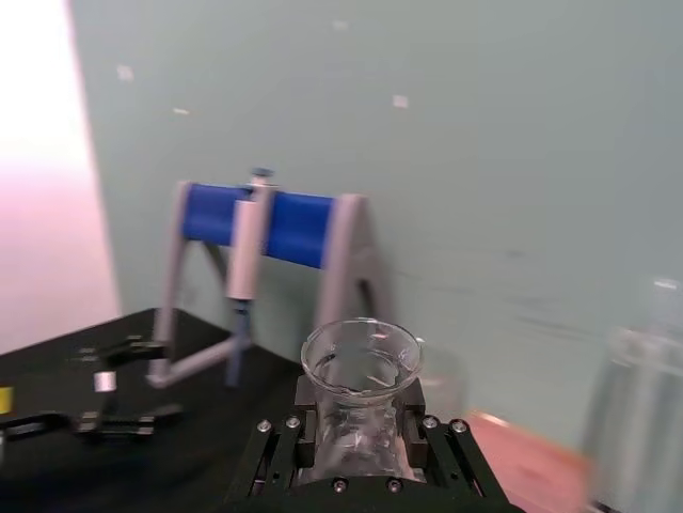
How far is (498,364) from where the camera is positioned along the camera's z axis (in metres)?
0.420

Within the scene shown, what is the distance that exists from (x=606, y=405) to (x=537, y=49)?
1.001 feet

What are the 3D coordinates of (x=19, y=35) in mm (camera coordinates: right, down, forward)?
(-625, -432, 818)

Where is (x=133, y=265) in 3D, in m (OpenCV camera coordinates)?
(-0.458, 0.020, 0.936)

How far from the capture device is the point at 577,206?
34.3cm

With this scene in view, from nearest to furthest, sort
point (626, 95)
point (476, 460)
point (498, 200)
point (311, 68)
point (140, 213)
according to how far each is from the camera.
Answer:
point (476, 460), point (626, 95), point (498, 200), point (311, 68), point (140, 213)

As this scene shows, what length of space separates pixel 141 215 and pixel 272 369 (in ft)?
1.523

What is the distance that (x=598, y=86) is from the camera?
1.036ft

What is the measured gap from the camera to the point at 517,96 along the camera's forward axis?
1.165 feet

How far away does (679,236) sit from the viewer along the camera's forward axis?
0.995 feet

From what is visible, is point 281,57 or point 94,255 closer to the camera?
point 281,57

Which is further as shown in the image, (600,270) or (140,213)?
(140,213)

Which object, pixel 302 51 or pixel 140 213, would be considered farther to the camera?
pixel 140 213

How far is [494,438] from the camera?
0.388m

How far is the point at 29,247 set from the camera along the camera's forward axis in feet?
2.927

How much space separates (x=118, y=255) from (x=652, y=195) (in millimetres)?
1005

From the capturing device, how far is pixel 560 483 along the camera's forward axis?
33.8 cm

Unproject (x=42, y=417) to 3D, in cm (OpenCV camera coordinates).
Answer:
(-22.7, 12.3, 31.9)

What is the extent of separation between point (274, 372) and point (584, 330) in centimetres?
40.2

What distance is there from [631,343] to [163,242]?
76.2 centimetres

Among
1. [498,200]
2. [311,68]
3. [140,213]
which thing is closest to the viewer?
[498,200]

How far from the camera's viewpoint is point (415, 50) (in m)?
0.406

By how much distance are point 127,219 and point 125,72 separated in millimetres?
298
